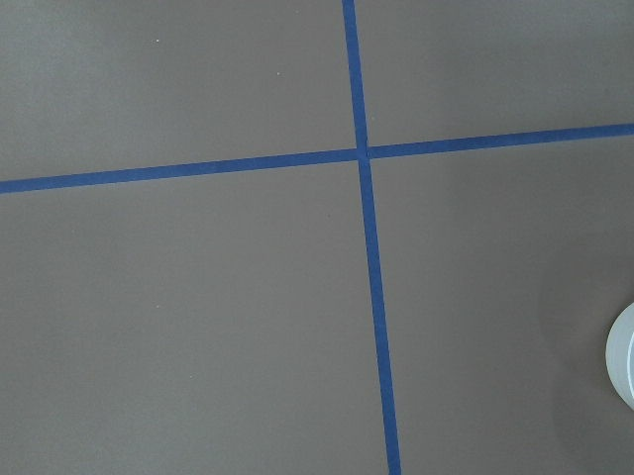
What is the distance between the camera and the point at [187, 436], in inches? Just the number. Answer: 14.5
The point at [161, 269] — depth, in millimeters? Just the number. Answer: 375
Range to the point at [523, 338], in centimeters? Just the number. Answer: 36.9
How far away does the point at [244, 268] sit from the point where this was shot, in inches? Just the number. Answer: 14.7
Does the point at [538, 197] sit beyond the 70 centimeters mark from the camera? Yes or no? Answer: No.
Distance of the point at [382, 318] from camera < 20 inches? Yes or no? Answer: Yes.
